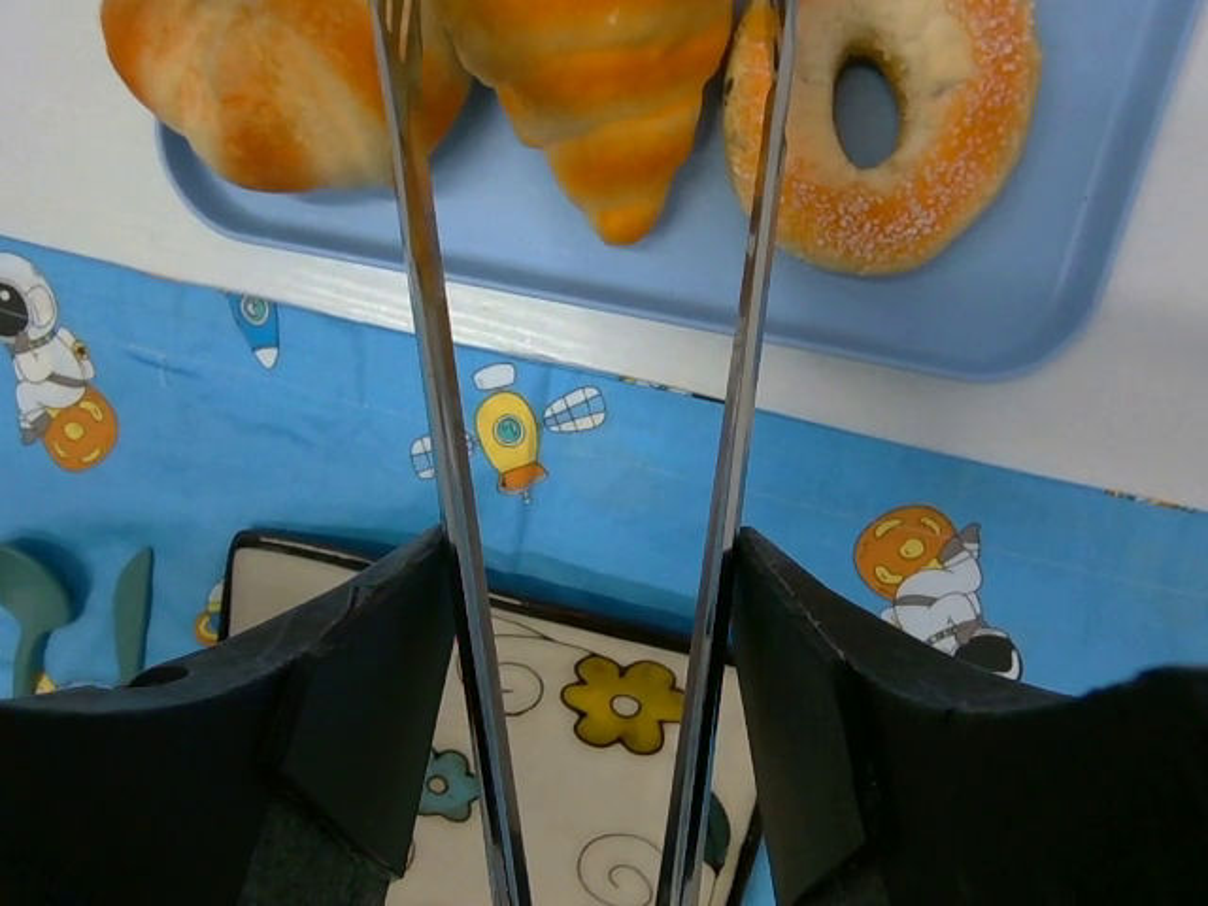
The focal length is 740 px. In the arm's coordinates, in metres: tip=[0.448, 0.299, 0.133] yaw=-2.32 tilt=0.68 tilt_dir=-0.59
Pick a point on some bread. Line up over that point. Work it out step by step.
Bread: pixel (270, 85)
Spot straight below the gripper: (649, 437)
Error right in the image ≈ -0.098 m
Error up in the image ≈ 0.105 m
Image right, in the arm's axes = (cos(yaw), sin(yaw)) = (cos(-2.32), sin(-2.32)) = (-0.681, -0.732)
Image up, in the arm's axes = (-sin(yaw), cos(yaw)) = (0.732, -0.681)
Move = error right × image right + error up × image up = -0.098 × (-0.681, -0.732) + 0.105 × (0.732, -0.681) = (0.144, 0.000) m
New position = tip + move = (0.448, 0.299) + (0.144, 0.000) = (0.592, 0.299) m
Length of the move = √(0.144² + 0.000²) = 0.144 m
Lined up already (within 0.02 m)? 0.144 ≥ 0.02, so no
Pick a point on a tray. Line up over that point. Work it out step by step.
Tray: pixel (1001, 302)
Spot straight below the gripper: (649, 437)
Error right in the image ≈ 0.111 m
Error up in the image ≈ 0.046 m
Image right, in the arm's axes = (cos(yaw), sin(yaw)) = (cos(-2.32), sin(-2.32)) = (-0.681, -0.732)
Image up, in the arm's axes = (-sin(yaw), cos(yaw)) = (0.732, -0.681)
Move = error right × image right + error up × image up = 0.111 × (-0.681, -0.732) + 0.046 × (0.732, -0.681) = (-0.042, -0.113) m
New position = tip + move = (0.448, 0.299) + (-0.042, -0.113) = (0.406, 0.186) m
Length of the move = √((-0.042)² + (-0.113)²) = 0.121 m
Lined up already (within 0.02 m)? 0.121 ≥ 0.02, so no
